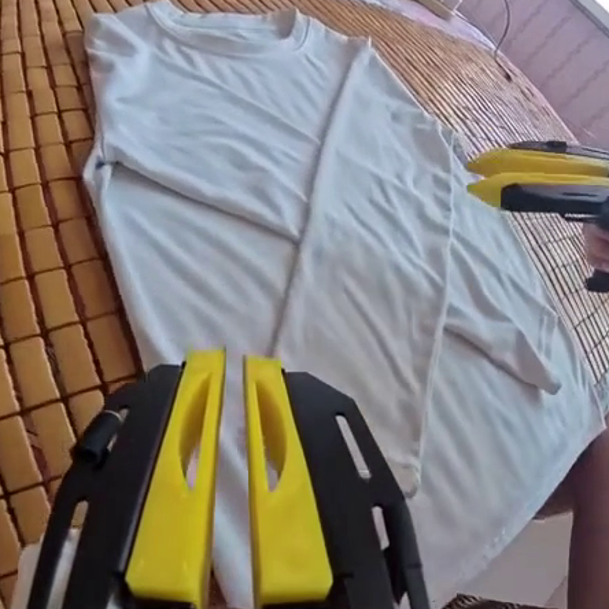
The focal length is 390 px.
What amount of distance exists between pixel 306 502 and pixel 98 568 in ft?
0.14

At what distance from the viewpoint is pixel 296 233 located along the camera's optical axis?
32.6 cm

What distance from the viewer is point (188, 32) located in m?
0.41

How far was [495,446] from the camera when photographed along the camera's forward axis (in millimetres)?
326

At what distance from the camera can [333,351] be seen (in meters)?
0.29

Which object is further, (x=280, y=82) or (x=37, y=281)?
(x=280, y=82)

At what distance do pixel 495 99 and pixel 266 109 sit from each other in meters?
0.70

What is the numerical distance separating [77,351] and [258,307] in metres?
0.13

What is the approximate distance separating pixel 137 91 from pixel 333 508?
40.1cm

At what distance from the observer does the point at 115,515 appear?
0.199 feet

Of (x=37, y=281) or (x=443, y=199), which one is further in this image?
(x=443, y=199)

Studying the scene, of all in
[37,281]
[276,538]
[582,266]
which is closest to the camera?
[276,538]

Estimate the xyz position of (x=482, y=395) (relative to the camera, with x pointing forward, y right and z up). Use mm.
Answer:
(343, 171, -81)

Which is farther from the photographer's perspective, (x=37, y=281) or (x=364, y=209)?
(x=364, y=209)

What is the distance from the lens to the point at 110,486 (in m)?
0.07

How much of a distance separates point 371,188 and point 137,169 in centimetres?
23.4

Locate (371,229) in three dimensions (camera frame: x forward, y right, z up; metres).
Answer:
(0.371, 0.065, 0.072)

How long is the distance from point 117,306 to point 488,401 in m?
0.33

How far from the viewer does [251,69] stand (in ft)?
1.40

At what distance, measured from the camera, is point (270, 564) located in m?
0.06

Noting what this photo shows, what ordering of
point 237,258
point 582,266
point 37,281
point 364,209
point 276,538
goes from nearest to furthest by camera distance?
point 276,538 < point 37,281 < point 237,258 < point 364,209 < point 582,266

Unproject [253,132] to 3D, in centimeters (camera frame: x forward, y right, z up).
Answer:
(36.9, -4.7, 17.4)

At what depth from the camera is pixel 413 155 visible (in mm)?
476
